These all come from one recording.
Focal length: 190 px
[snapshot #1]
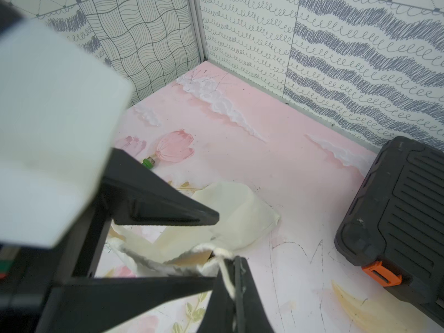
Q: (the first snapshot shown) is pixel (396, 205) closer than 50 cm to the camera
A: Yes
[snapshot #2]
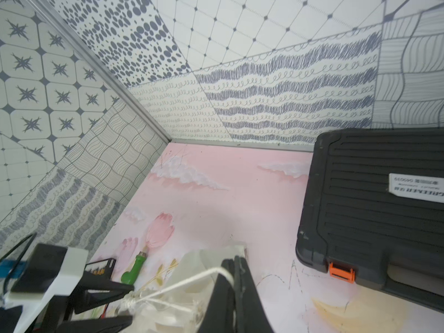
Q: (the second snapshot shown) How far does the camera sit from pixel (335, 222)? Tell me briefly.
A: Close to 31.2 cm.
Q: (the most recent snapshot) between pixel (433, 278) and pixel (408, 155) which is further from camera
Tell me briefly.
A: The more distant is pixel (408, 155).
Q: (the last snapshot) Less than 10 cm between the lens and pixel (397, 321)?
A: No
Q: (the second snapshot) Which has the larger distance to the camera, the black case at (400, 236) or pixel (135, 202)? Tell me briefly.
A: The more distant is pixel (135, 202).
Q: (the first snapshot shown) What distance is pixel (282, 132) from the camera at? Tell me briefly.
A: Roughly 51.7 cm from the viewpoint.
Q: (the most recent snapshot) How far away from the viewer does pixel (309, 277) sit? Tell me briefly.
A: Close to 35.5 cm.
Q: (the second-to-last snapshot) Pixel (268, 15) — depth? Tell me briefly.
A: 48.0 cm.
